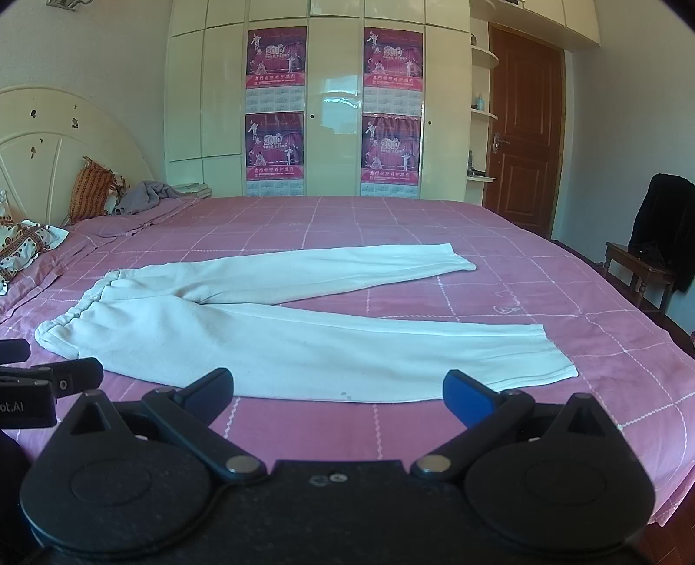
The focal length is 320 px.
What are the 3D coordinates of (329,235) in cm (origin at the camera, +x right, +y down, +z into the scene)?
(-3.5, -17.6, 90.9)

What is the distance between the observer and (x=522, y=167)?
8.052 feet

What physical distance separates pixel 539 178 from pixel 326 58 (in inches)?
85.18

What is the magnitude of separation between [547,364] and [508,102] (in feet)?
9.14

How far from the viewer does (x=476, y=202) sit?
7.866 feet

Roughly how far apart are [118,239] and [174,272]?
1.626 ft

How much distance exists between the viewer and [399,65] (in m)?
1.69

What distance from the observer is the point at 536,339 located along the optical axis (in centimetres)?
45.0

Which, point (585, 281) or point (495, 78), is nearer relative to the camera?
point (585, 281)

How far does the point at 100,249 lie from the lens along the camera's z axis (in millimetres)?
834

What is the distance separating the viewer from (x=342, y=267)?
69.0 centimetres

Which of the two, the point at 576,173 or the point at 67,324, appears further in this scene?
the point at 576,173

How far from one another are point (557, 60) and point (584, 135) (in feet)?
2.61

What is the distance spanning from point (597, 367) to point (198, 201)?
168.7 centimetres

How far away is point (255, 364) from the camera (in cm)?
40.4

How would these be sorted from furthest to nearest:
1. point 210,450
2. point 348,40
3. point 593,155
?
point 593,155 → point 348,40 → point 210,450

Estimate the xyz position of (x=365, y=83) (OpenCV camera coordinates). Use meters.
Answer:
(0.147, -1.364, 1.748)

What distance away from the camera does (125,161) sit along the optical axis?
4.453ft

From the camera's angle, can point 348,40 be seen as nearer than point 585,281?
No

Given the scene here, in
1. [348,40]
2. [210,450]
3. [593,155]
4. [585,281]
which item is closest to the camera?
[210,450]

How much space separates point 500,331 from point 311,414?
0.33 metres

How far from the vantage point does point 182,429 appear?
6.8cm

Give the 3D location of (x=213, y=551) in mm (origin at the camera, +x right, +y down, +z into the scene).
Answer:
(-19, 38, 35)
